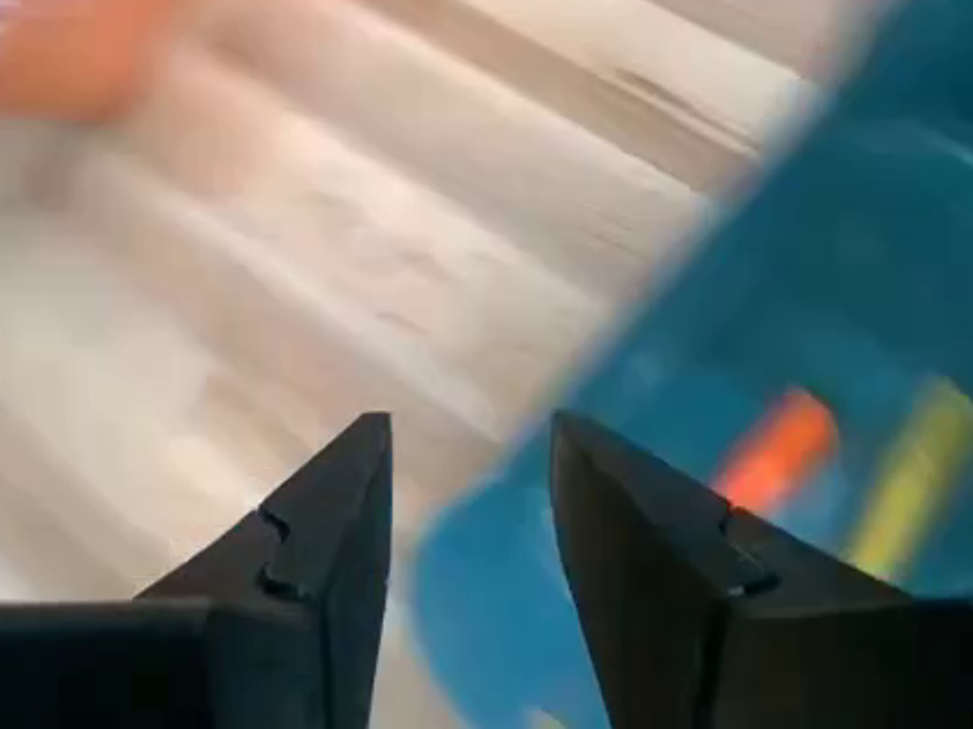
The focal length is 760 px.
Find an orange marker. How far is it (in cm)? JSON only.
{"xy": [781, 446], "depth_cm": 22.0}
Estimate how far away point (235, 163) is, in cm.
28.0
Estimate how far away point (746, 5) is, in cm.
23.0
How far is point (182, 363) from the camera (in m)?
0.285
